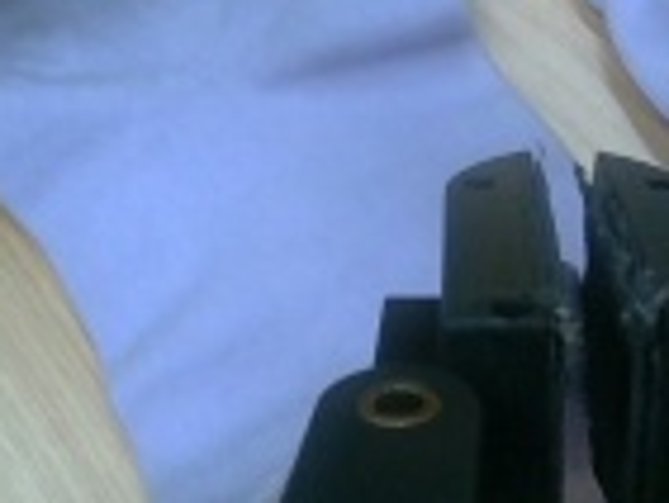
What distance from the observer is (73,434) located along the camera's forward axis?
0.17 meters

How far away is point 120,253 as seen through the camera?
6.89 inches

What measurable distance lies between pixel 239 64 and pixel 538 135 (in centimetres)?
5.4

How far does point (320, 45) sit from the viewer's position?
177 millimetres

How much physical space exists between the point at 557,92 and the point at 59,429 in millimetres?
99

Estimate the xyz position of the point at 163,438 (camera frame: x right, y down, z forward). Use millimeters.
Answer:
(-25, 28, 163)

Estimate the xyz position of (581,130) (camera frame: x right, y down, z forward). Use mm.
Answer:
(42, -21, 172)

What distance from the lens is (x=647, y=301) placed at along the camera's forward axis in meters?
0.08

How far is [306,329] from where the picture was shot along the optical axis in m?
0.16

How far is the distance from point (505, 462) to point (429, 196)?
0.09m

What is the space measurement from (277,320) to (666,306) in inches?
3.70

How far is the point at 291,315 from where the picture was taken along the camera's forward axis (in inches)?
6.46

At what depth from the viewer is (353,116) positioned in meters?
0.17

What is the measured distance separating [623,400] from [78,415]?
11.0 cm

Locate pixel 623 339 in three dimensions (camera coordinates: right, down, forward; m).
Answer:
(0.023, 0.007, 0.081)

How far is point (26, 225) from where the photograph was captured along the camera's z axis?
180 mm

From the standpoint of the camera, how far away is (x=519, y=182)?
96 millimetres
